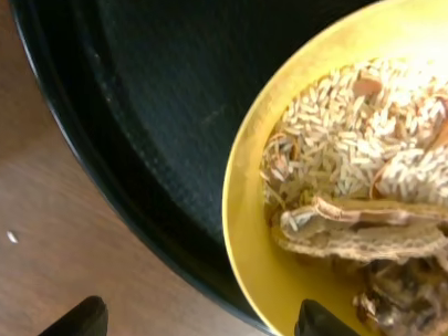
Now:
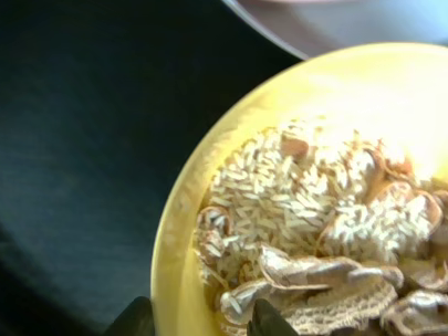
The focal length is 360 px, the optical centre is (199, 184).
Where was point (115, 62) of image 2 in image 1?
[265, 5]
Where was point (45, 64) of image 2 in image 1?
[204, 4]
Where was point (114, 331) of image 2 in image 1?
on the gripper
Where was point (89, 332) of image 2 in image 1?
[213, 236]
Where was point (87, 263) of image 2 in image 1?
[219, 181]
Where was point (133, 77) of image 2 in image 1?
[279, 20]
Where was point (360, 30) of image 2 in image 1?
out of view
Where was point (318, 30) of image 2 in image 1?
out of view
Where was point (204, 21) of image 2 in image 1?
out of view
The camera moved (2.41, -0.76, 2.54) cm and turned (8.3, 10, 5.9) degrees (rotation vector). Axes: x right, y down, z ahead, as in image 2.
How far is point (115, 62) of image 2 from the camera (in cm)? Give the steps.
Match in image 1: (265, 5)
Lens distortion: small
Corrected for the turn = (265, 5) rotated by (-8.3, -10, -5.9) degrees = (185, 66)
Parallax in x = 185 - 115 = 70 px
Pixels from centre = 185 - 199 = -14 px
Depth = (focal length * move right - pixels from centre * move ahead) / parallax = (360 * 2.41 - (-14) * 2.54) / 70 = (867.6 - (-35.56)) / 70 = 903.16 / 70 = 12.9 cm
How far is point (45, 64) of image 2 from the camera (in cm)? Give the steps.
Match in image 1: (204, 4)
Lens distortion: small
Corrected for the turn = (204, 4) rotated by (-8.3, -10, -5.9) degrees = (127, 66)
Parallax in x = 127 - 45 = 82 px
Pixels from centre = 127 - 199 = -72 px
Depth = (focal length * move right - pixels from centre * move ahead) / parallax = (360 * 2.41 - (-72) * 2.54) / 82 = (867.6 - (-182.88)) / 82 = 1050.48 / 82 = 12.8 cm
